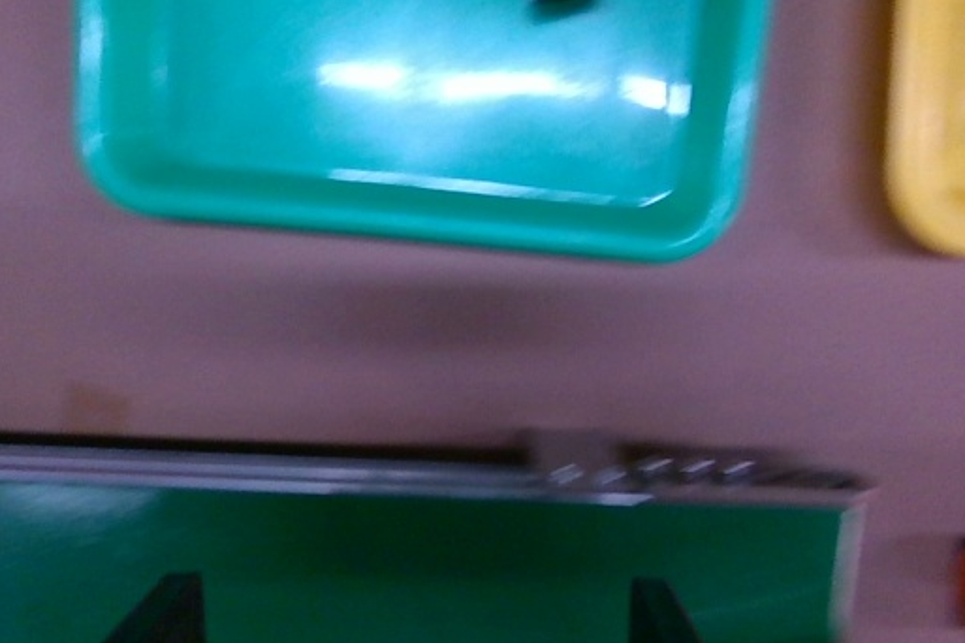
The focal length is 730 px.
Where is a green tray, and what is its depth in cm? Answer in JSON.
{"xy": [322, 55], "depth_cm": 28.9}
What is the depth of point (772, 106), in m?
0.288
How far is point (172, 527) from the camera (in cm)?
25.0
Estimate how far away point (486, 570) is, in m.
0.251
